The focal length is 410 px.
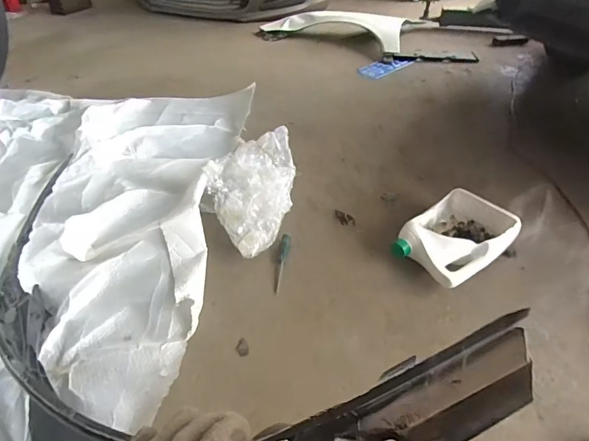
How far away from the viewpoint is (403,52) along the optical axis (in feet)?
7.574

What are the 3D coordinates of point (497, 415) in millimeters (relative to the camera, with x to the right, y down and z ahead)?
(89, 86, 189)

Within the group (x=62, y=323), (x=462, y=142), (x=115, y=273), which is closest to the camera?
(x=62, y=323)

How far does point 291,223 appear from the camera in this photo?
47.17 inches

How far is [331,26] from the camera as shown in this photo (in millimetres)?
2522

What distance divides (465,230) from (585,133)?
60.8 centimetres

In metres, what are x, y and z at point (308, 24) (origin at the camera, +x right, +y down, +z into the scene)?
(0.083, -1.226, 2.573)

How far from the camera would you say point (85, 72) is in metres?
2.211

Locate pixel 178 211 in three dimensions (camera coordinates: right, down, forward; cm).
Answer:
(-32.8, -2.7, 112.7)

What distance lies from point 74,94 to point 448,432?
220.7 centimetres

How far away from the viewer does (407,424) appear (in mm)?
199

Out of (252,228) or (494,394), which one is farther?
(252,228)

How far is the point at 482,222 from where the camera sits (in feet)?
3.955

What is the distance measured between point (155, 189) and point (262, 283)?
0.559m

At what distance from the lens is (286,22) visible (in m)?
2.590

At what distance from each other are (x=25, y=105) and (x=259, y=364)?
1638 millimetres

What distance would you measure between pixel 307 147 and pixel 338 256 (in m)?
0.584

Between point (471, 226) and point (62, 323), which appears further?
point (471, 226)

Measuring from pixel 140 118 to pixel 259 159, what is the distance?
24.71 inches

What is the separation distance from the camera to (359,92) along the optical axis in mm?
2044

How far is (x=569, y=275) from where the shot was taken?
1.068m

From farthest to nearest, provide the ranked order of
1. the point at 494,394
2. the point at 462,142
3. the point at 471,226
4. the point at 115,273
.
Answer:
the point at 462,142 > the point at 471,226 > the point at 115,273 > the point at 494,394

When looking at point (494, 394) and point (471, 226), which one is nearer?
point (494, 394)
